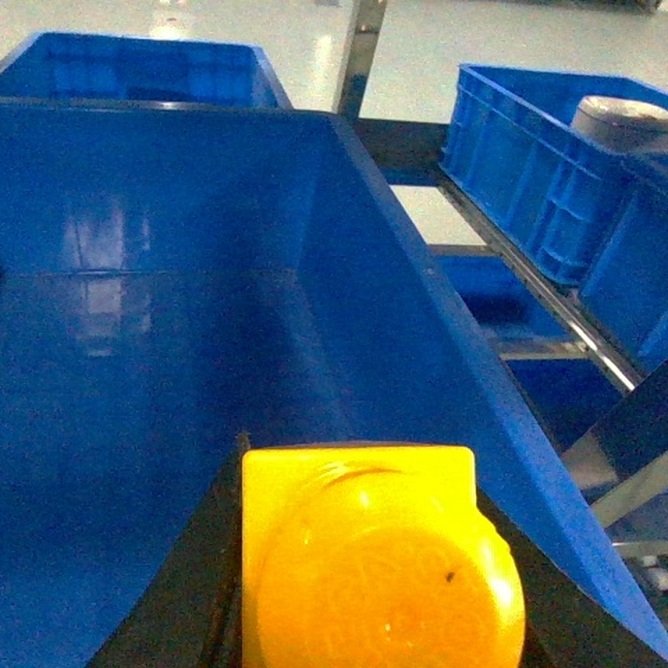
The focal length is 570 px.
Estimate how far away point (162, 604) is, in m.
0.064
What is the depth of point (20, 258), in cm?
55.8
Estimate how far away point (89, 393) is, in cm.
46.5
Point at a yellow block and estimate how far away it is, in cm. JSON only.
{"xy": [376, 558], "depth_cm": 6.1}
